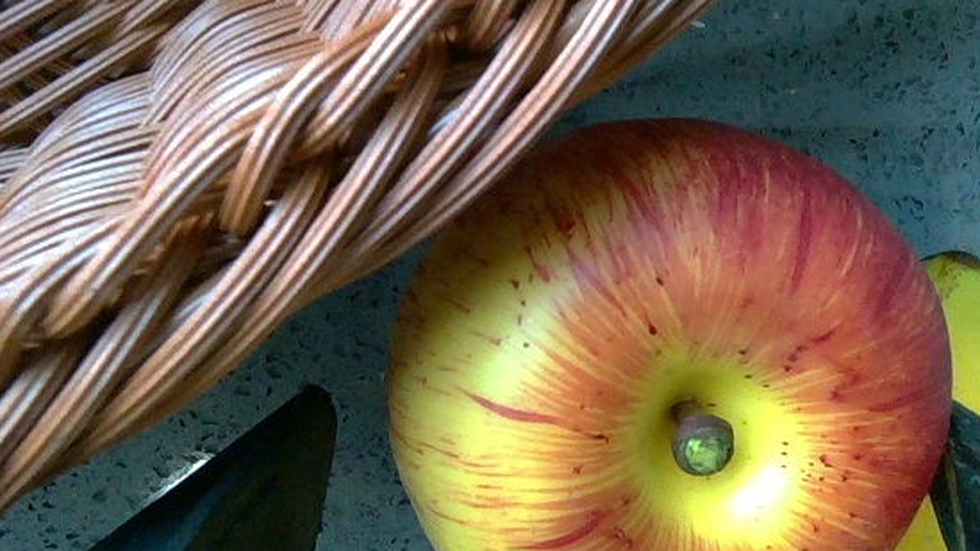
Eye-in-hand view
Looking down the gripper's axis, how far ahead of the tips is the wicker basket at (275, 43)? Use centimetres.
~0.7cm.

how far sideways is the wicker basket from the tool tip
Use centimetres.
4.1cm left.

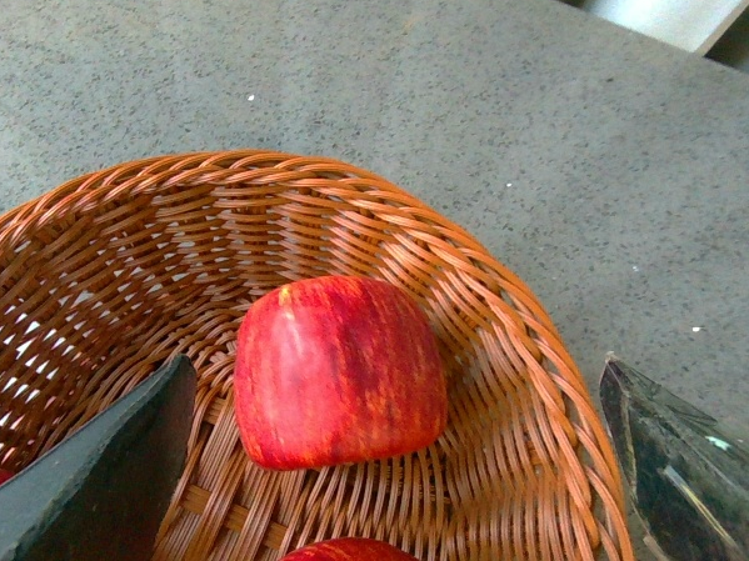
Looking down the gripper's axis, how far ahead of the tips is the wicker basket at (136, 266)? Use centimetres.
~9.2cm.

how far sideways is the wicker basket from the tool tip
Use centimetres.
9.2cm left.

